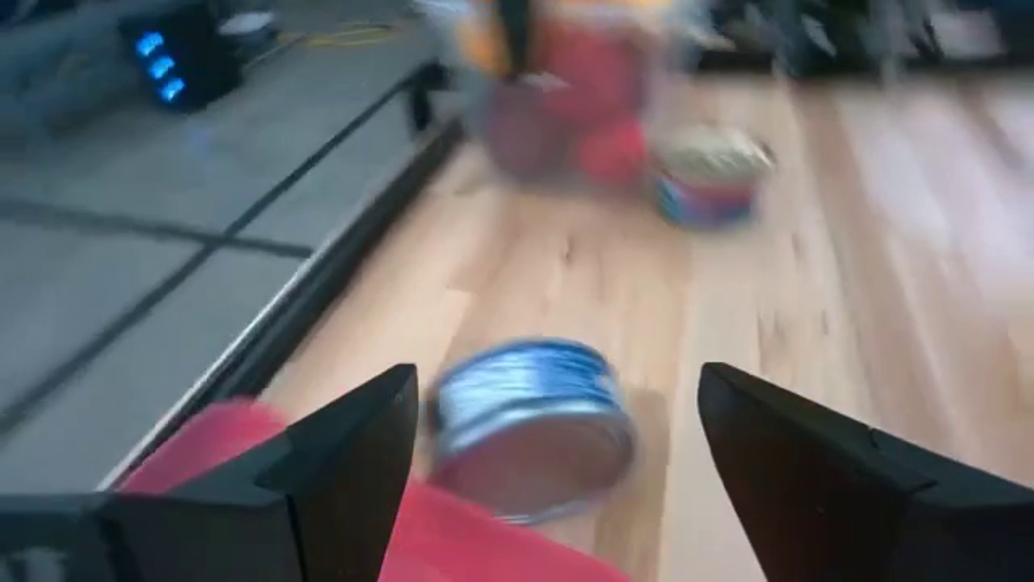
1. the blue can, width
2.9 in.
